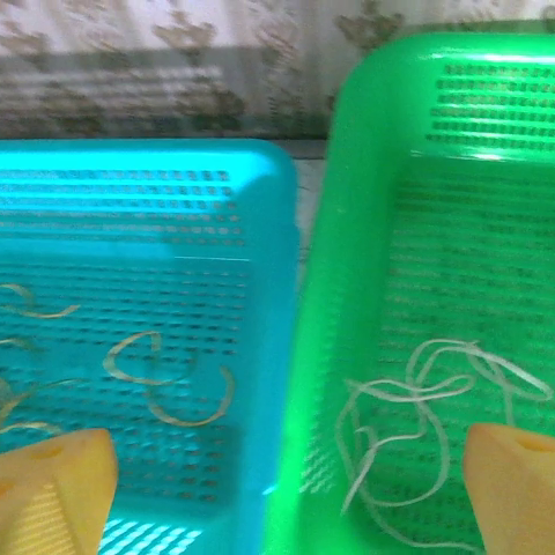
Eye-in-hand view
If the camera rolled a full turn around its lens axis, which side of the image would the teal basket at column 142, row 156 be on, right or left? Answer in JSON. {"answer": "left"}
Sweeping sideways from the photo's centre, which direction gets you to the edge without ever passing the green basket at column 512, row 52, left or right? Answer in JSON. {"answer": "left"}
